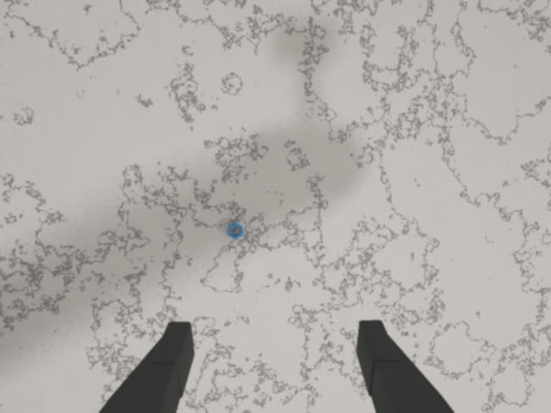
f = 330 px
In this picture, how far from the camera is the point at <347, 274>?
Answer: 15.7 in
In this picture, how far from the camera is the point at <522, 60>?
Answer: 16.3 in
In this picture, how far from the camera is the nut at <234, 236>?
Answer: 14.2 in
